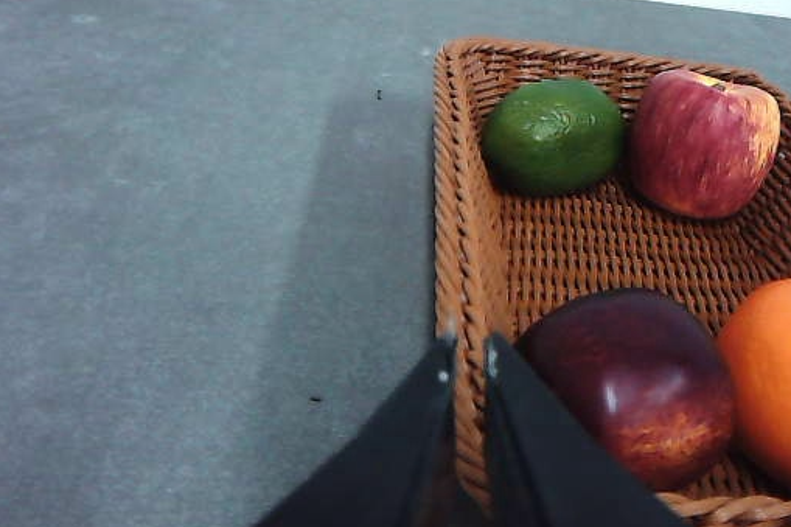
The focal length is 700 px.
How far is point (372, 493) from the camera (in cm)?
7.9
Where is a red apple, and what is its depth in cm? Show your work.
Location: (703, 132)
Edge pixels: (631, 129), (771, 164)
Span in pixels = √((771 − 631)² + (164 − 129)²) = 144 px
Actual span ≈ 6.8 cm
Distance = focal length × actual span ÷ span in pixels = 700 × 6.8 ÷ 144 = 33.1 cm
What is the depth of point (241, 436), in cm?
23.9
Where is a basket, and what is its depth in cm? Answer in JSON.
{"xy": [513, 254], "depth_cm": 32.3}
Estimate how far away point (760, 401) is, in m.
0.217
